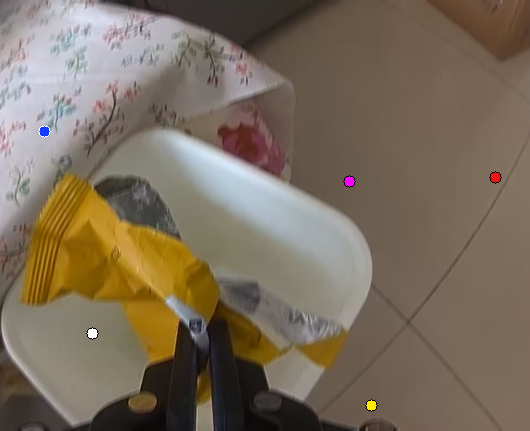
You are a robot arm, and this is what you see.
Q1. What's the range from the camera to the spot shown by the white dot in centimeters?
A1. 25.3

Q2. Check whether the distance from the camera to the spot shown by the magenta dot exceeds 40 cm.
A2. Yes.

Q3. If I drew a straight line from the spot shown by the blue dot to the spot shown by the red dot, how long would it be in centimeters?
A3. 66.0

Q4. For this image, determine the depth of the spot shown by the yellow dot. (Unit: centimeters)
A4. 41.6

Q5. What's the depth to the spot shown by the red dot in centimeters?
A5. 54.5

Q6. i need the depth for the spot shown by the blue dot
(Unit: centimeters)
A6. 22.8

